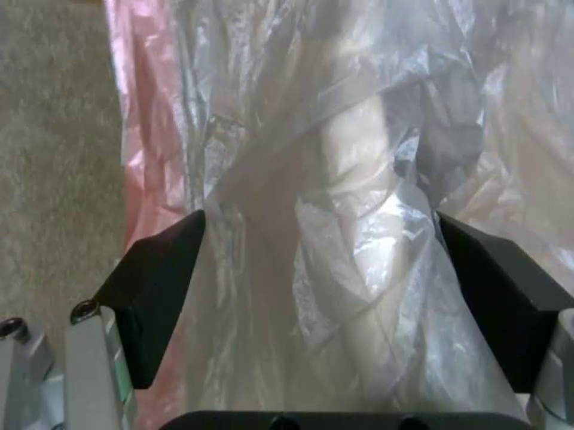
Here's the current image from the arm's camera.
How far into the scene is the point at 39,249, counting from the camera?
=> Close to 27.7 cm.
What's the distance to the point at 40,170 from the camera position?
=> The depth is 29.3 cm.
How far into the scene is the point at 26,134, counting from the camera?
=> Somewhere near 29.5 cm.
